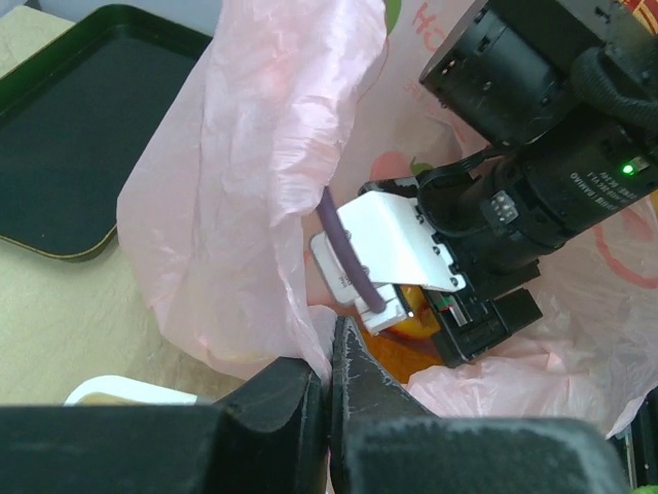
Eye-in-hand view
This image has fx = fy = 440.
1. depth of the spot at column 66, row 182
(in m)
0.411 m
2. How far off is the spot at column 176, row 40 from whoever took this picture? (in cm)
53.5 cm
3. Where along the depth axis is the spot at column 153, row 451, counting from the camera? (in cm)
3.2 cm
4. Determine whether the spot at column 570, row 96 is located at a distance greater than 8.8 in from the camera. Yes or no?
No
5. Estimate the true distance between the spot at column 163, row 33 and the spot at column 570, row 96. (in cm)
50.1 cm
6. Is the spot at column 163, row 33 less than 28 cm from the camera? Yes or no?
No
